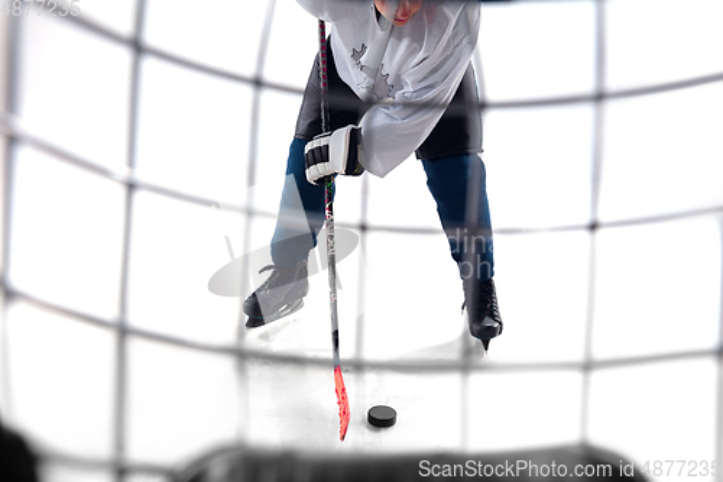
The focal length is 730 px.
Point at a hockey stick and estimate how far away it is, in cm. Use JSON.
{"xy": [330, 242], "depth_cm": 217.5}
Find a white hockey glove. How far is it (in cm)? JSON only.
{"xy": [334, 154], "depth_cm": 198.6}
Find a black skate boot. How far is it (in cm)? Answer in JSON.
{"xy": [482, 310], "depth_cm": 221.3}
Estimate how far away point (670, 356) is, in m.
2.130
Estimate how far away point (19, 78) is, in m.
2.303
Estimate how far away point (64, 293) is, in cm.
232.3
